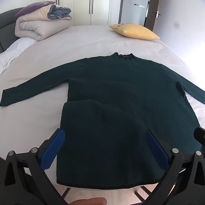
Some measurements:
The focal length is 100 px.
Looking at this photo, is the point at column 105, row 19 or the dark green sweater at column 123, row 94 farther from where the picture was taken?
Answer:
the point at column 105, row 19
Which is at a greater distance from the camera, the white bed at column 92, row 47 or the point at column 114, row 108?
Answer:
the white bed at column 92, row 47
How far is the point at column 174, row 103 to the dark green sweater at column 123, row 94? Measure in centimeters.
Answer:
21.3 centimetres
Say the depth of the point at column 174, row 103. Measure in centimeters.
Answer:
31.2 centimetres
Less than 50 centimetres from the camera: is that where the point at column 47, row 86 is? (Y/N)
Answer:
Y
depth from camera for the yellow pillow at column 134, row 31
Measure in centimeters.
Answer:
75.5 centimetres
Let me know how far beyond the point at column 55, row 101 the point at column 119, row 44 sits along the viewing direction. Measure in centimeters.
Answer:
39.5 centimetres
